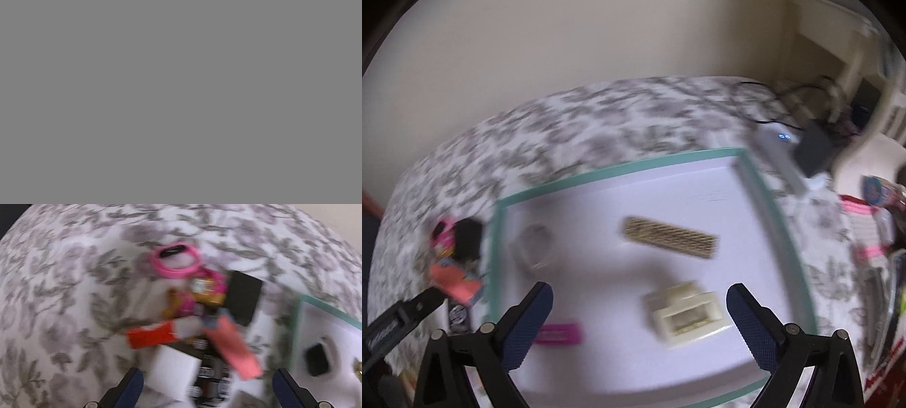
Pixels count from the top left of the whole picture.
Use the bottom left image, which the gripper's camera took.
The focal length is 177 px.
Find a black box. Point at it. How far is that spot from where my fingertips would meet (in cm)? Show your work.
Where the fingertips would meet: at (206, 368), depth ≈ 13.1 cm
Black box: at (243, 296), depth ≈ 18.4 cm
Forward = object depth - fingertip depth = 18.4 - 13.1 = 5.3 cm
Right of the fingertips ≈ 3.9 cm
Down from the fingertips ≈ -6.2 cm
Straight-line distance = sqrt(forward^2 + right^2 + down^2) = sqrt(5.3^2 + 3.9^2 + (-6.2)^2) = 9.0 cm
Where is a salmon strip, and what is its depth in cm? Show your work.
Location: (233, 350)
Edge pixels: (223, 358), (245, 341)
Size in the image = sqrt((245 - 223)^2 + (358 - 341)^2) = 28 px
Real size ≈ 2.4 cm
Depth = focal length * real size / size in the image = 177 * 2.4 / 28 = 15.2 cm
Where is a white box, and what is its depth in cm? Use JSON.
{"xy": [174, 373], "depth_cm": 15.1}
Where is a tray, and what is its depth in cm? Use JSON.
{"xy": [348, 320], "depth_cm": 19.9}
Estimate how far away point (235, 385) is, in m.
0.177
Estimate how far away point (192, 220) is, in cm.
25.0
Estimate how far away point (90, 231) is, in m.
0.224
